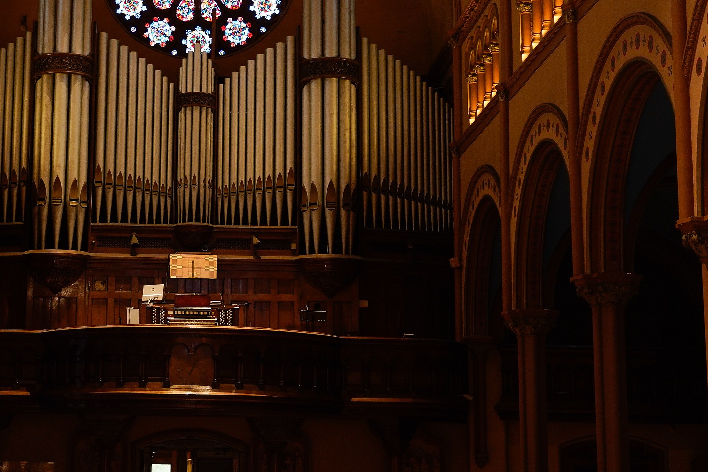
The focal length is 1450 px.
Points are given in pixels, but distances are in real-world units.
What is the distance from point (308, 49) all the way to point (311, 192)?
2934 mm

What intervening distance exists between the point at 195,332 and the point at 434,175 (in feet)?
21.2

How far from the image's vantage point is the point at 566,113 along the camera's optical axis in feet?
65.9

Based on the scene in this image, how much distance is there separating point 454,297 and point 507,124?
550cm

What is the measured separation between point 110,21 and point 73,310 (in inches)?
284

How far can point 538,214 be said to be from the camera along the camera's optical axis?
23.1 m

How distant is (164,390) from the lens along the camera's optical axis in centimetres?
2452

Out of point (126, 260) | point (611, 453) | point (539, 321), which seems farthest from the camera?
point (126, 260)

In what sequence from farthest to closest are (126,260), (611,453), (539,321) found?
(126,260)
(539,321)
(611,453)

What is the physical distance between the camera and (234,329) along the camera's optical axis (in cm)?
2471

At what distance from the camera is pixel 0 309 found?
2715cm

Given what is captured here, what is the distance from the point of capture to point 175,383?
24613 mm

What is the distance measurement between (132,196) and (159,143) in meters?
1.21

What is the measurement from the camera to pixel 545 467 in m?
22.7

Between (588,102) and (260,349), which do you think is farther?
(260,349)

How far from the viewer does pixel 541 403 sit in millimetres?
23135

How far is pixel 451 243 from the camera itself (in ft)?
93.3

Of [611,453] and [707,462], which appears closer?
[611,453]

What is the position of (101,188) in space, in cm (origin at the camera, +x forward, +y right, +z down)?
(2756, -484, -91)

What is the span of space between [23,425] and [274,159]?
7002 mm

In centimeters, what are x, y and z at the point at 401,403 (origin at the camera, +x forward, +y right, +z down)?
(2687, 85, 304)

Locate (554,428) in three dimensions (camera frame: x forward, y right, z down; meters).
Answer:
(28.23, 3.75, 3.63)

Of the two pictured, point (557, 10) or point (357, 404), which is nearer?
point (557, 10)
